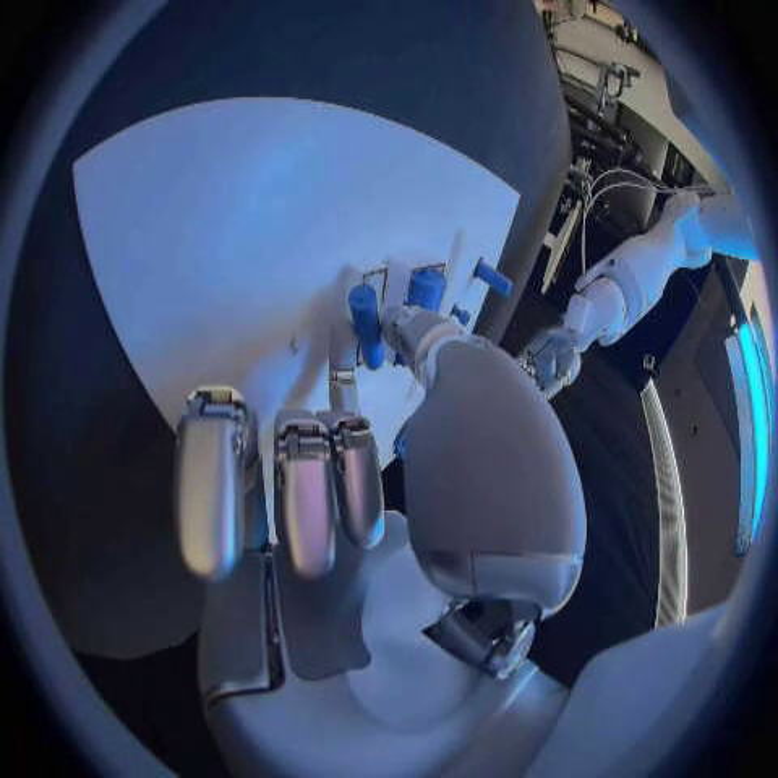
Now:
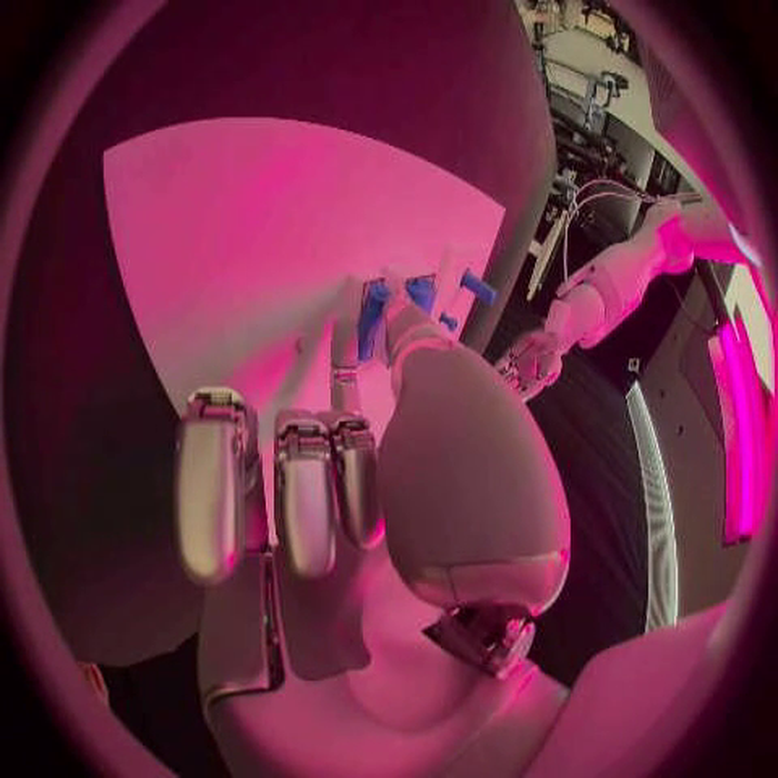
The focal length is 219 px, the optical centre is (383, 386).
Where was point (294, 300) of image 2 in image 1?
[285, 297]
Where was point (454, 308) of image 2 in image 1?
[466, 301]
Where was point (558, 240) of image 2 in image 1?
[572, 232]
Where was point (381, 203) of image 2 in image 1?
[383, 186]
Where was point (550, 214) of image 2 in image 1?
[564, 205]
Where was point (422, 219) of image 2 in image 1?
[430, 205]
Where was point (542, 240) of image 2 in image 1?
[556, 232]
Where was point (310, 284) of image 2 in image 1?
[303, 278]
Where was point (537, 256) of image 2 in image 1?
[551, 248]
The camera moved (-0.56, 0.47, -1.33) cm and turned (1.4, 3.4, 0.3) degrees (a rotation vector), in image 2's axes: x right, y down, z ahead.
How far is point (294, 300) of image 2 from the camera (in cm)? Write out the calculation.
Match in image 1: (285, 297)
Lens distortion: too large to triangulate
Depth by eye ≈ 10.8 cm
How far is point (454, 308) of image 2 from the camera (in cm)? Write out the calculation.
Match in image 1: (466, 301)
Lens distortion: too large to triangulate
Depth by eye ≈ 28.1 cm
